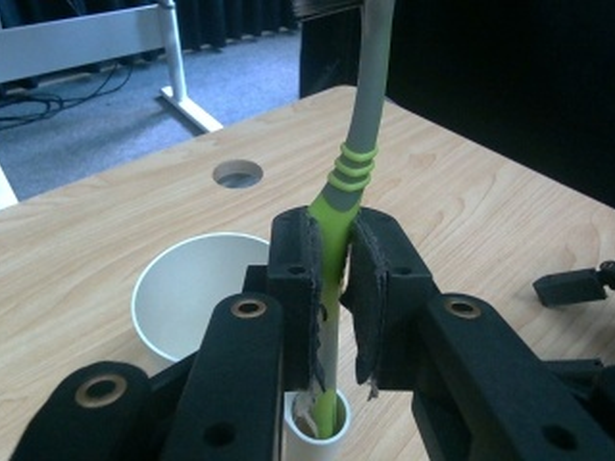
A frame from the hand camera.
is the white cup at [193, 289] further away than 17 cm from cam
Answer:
yes
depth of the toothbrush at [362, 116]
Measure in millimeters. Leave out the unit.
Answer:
90
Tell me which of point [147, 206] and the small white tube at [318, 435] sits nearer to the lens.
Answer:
small white tube at [318, 435]
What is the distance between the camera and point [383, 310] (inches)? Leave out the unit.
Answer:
3.1
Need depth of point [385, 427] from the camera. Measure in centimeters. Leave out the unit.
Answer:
24.3
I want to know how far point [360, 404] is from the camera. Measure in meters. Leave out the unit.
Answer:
0.252
